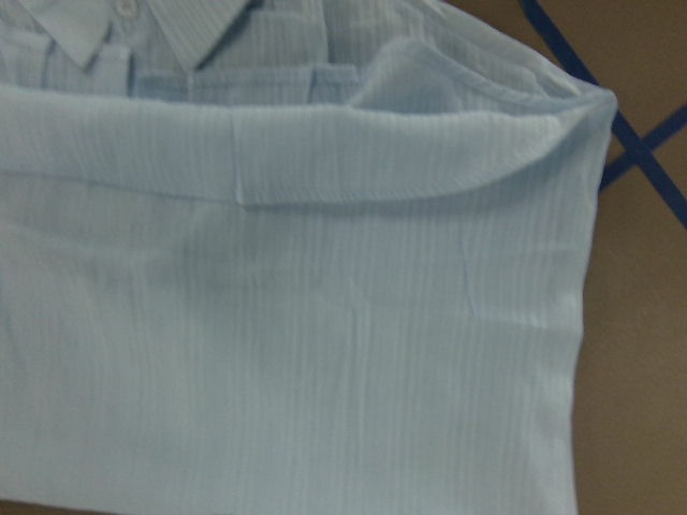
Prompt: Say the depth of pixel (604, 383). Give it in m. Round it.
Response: The depth is 0.30 m.

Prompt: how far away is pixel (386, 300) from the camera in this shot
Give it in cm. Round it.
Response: The depth is 27 cm.

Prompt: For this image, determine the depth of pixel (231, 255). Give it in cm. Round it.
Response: Close to 27 cm.

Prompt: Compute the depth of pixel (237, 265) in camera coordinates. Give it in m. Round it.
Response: Roughly 0.27 m.

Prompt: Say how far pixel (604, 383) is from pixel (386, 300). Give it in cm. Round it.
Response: They're about 14 cm apart.

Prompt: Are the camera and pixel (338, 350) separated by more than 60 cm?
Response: no

